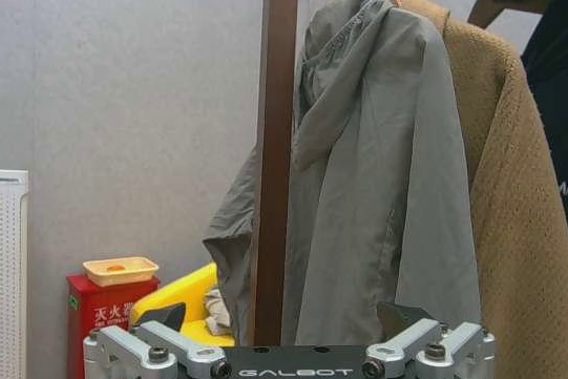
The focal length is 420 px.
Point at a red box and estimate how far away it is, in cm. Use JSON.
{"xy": [112, 298], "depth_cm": 173.2}
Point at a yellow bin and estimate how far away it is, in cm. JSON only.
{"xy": [196, 288], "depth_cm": 187.3}
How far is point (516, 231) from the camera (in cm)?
33.1
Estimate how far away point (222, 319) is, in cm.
165.1
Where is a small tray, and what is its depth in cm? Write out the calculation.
Location: (121, 269)
Edges: (86, 274), (157, 267)
Size in the image = sqrt((157 - 86)^2 + (274 - 267)^2) = 71 px
True size ≈ 29.5 cm
Distance = focal length * true size / size in the image = 420 * 29.5 / 71 = 174.5 cm
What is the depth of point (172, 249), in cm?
212.8
